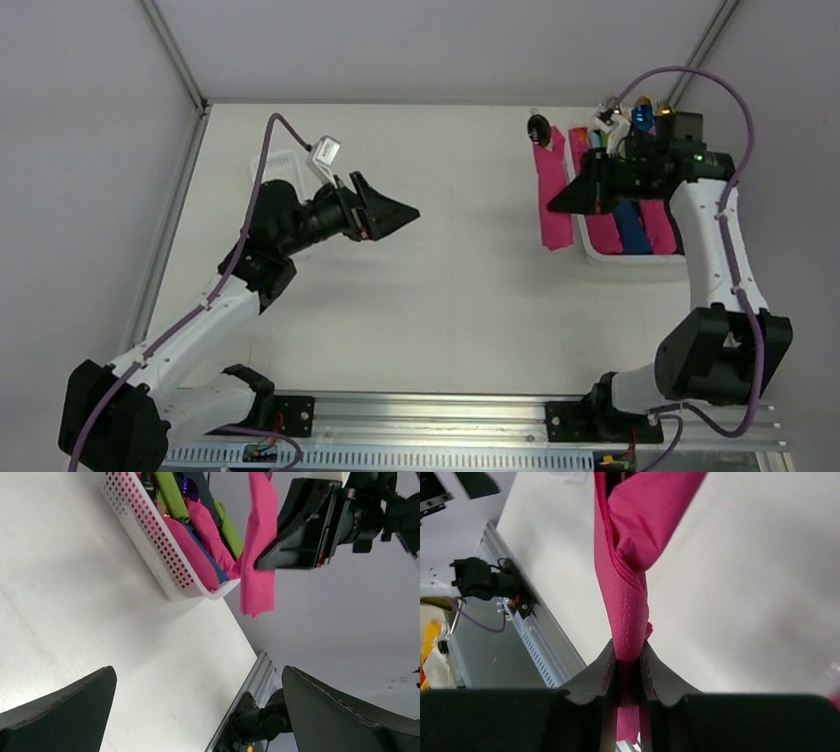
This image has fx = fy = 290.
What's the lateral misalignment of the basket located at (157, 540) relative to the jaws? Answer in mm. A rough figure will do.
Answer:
Left by 78 millimeters.
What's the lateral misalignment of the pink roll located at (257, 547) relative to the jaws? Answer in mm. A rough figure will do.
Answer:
Right by 67 millimeters.
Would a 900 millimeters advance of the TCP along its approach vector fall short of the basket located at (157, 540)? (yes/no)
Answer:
No.
